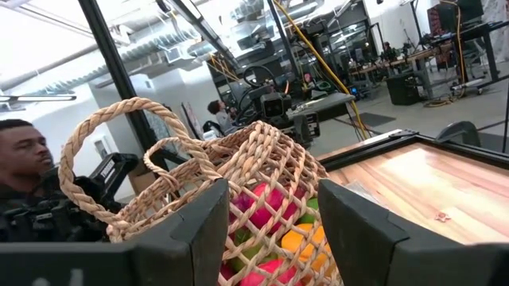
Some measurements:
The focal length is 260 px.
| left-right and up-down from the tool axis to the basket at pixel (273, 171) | 0.4 in to the right; 2.7 in down. |
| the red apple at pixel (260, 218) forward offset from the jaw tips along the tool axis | 4.6 in. |
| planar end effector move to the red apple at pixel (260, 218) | 0.1 in to the left; 4.0 in down. |
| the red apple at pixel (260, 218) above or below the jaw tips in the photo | Below. |
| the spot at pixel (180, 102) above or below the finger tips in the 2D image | Above. |
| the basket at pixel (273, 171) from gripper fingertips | 6.7 in. |
